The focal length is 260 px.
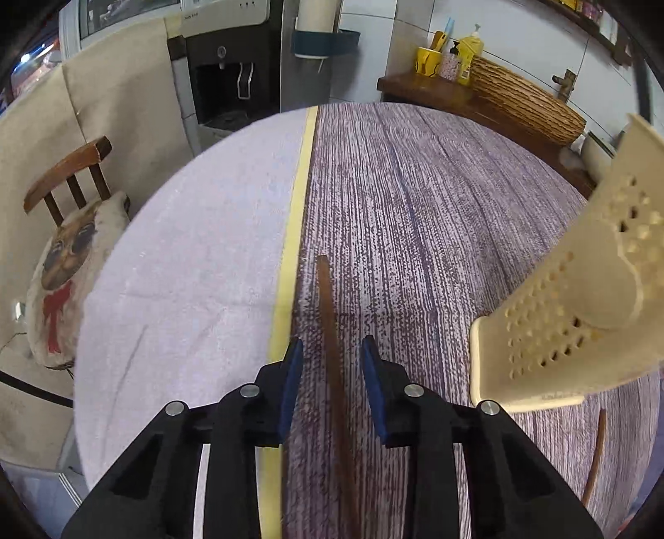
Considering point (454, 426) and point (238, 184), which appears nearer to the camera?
point (454, 426)

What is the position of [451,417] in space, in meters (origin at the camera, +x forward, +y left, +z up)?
(0.068, -0.039, -0.046)

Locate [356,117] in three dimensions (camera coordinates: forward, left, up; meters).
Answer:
(0.291, -0.031, 0.216)

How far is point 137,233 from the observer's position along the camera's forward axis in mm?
165

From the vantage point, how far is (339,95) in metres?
0.631

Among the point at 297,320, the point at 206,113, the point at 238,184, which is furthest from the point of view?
the point at 206,113

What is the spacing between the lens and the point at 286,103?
50.6 cm

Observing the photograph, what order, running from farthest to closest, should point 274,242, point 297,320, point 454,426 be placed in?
point 274,242, point 297,320, point 454,426

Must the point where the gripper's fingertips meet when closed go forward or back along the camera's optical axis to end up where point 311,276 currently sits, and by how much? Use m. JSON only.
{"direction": "forward", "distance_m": 0.027}

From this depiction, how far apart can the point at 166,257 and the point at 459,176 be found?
28.6cm

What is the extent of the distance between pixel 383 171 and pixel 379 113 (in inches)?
6.35

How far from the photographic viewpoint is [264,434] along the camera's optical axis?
0.063 meters

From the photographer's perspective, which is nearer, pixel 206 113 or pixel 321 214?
pixel 321 214

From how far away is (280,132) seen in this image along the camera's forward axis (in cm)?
25.2

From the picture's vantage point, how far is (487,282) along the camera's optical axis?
16.6 centimetres

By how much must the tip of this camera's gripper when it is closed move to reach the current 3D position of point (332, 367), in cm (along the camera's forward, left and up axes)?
(-0.2, 0.0, -1.2)

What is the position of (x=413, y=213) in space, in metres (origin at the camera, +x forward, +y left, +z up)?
(0.195, -0.065, 0.053)

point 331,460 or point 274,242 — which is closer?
point 331,460

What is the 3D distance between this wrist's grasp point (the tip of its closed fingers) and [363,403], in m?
0.035

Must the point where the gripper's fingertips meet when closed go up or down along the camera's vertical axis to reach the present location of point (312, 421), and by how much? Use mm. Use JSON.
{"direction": "down", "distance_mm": 36}

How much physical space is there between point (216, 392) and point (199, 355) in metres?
0.023

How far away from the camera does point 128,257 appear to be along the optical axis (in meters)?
0.152

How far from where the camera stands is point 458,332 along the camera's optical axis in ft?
0.472

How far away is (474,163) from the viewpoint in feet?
0.856

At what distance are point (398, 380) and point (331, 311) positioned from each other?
0.068 meters

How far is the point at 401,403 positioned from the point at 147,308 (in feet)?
0.517
